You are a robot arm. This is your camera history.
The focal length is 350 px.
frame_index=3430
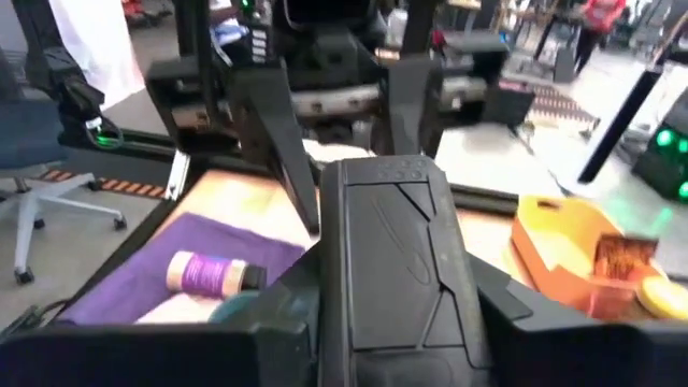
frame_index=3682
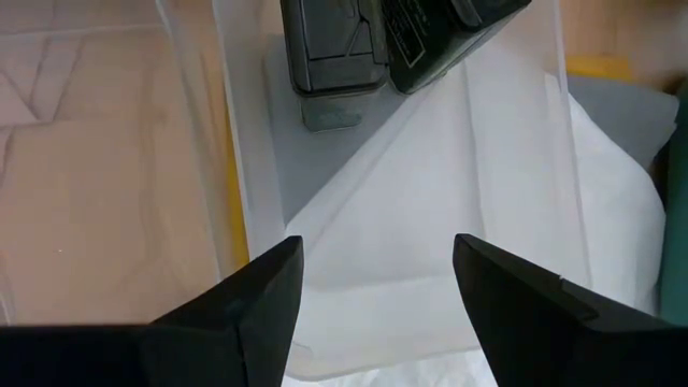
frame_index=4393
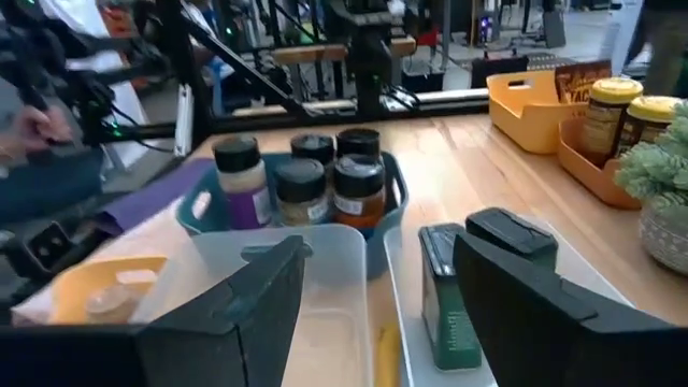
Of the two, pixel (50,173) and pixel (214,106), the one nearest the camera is pixel (214,106).
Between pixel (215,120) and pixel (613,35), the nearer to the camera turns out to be pixel (215,120).
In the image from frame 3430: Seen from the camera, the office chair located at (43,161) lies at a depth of 132.9 centimeters.
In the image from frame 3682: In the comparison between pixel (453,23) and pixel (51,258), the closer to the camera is pixel (453,23).
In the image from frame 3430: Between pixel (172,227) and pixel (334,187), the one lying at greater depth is pixel (172,227).
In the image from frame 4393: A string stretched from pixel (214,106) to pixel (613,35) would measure 341.0 centimeters.
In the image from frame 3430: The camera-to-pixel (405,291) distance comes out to 6.7 centimeters.
